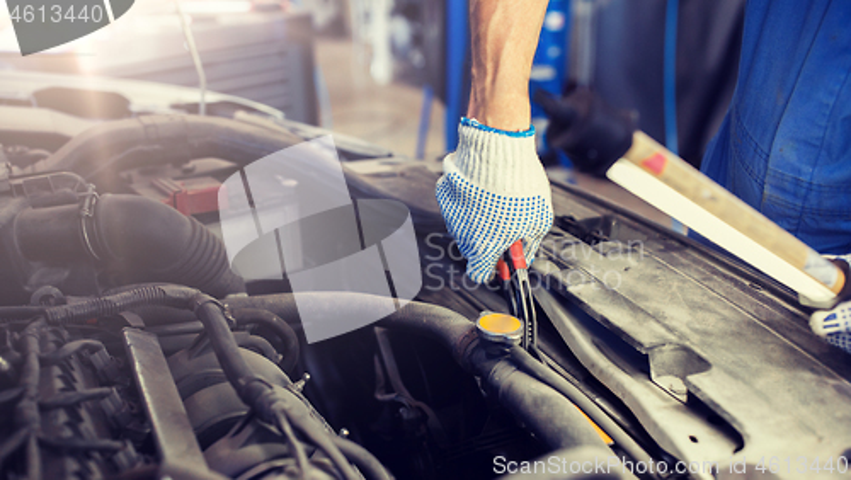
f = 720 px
Q: narrower than 5.4 centimetres, the engine air intake pipe at (x=130, y=242)?
A: no
Q: Does the white knitted glove at (x=494, y=196) surpass 19 centimetres in width?
A: no
Q: How far away from the viewer does the white knitted glove at (x=494, y=196) sit? Roughly is fine. Don't use digits.
A: seventy centimetres
Q: distance camera the engine air intake pipe at (x=130, y=242)
Roughly is fine. Don't use digits.
A: sixty-eight centimetres
Q: What's the camera's distance to the pliers at (x=519, y=293)? Roughly is fine. Don't use digits.
A: sixty-six centimetres
